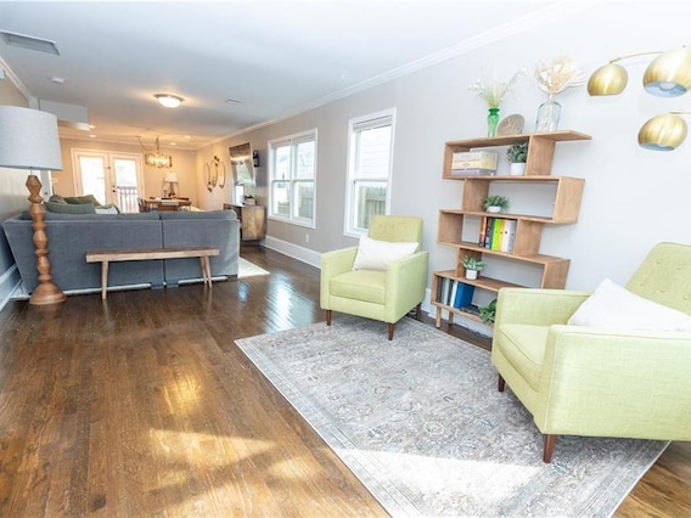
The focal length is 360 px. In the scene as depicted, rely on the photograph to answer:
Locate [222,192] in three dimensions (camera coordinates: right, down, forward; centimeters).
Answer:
(-309, -167, 918)

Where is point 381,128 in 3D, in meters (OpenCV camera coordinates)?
(0.41, -1.48, 4.04)

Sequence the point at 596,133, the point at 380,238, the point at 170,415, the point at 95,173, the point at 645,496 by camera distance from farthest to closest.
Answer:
the point at 95,173 → the point at 380,238 → the point at 596,133 → the point at 170,415 → the point at 645,496

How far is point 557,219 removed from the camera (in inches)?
86.4

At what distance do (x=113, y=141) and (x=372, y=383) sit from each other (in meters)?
10.4

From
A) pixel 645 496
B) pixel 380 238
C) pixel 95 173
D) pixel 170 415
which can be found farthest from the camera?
pixel 95 173

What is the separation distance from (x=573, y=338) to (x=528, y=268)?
57.0 inches

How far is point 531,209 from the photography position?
260 centimetres

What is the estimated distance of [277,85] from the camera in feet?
14.1

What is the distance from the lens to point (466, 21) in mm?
2510

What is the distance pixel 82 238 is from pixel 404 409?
350 centimetres

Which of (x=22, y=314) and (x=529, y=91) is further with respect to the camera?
(x=22, y=314)

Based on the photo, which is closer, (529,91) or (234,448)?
(234,448)

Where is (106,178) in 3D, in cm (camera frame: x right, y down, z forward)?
(-628, -213, 976)

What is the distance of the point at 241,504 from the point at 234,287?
9.79 ft

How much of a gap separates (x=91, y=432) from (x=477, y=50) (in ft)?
11.5

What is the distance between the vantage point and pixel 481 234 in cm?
271

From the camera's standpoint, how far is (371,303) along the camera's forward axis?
8.95 feet

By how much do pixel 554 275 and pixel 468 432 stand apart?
1.25 m

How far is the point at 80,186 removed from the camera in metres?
9.45

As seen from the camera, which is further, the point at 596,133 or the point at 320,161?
the point at 320,161

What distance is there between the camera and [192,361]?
2.37 m

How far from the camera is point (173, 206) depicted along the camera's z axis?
28.7 feet
